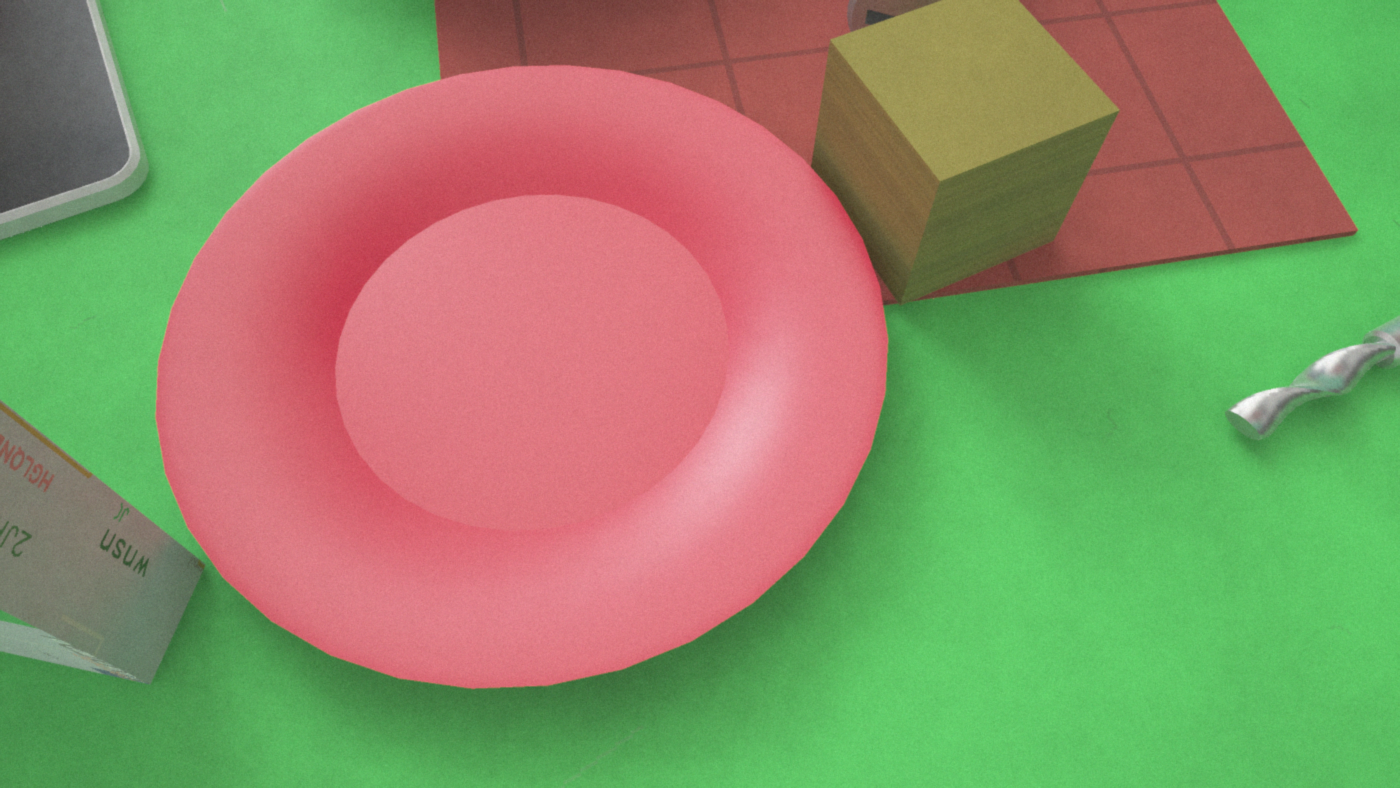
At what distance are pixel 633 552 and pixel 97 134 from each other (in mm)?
193

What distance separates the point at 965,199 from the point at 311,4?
8.42 inches

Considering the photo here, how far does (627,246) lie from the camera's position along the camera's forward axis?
0.262m

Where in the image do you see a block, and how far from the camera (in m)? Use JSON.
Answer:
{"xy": [955, 139], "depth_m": 0.223}

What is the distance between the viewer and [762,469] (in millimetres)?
224

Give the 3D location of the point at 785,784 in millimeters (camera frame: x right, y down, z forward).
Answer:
(17, 79, 205)

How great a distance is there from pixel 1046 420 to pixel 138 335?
0.744ft

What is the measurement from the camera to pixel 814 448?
0.738 feet

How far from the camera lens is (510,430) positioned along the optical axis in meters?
0.236

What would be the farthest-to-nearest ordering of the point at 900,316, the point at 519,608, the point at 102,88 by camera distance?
the point at 102,88 > the point at 900,316 > the point at 519,608

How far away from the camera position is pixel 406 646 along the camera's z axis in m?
0.202

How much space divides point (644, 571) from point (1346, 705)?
15.0 centimetres

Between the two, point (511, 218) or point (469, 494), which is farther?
point (511, 218)

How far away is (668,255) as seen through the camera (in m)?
0.261

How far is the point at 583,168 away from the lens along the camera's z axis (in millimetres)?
271

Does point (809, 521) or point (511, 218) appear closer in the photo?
point (809, 521)

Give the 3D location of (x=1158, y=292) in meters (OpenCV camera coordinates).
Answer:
(0.119, -0.026, 0.264)

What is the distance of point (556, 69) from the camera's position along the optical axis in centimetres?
27.8
